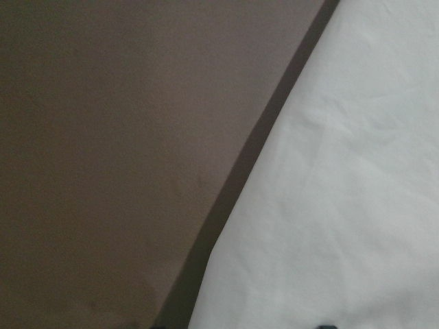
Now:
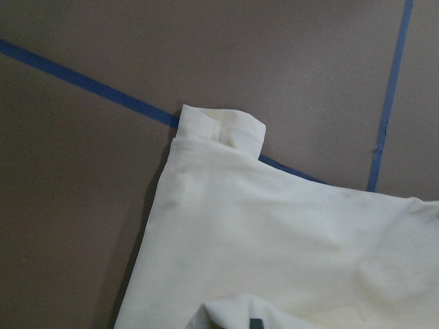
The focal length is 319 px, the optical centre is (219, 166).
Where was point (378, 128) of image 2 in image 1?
out of view
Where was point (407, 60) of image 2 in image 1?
out of view
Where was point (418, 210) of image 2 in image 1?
out of view
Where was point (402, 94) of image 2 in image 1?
out of view
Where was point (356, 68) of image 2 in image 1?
out of view
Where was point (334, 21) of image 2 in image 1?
out of view
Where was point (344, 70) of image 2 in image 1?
out of view
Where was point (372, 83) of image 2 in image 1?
out of view
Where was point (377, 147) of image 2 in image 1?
out of view
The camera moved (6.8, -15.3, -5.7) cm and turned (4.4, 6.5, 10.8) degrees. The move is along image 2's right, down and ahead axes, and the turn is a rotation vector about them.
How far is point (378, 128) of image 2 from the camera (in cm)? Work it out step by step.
In image 1: out of view, so can't triangulate
Depth by eye ≈ 32.0 cm
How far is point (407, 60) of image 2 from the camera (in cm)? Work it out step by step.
In image 1: out of view, so can't triangulate
Depth by eye ≈ 34.5 cm
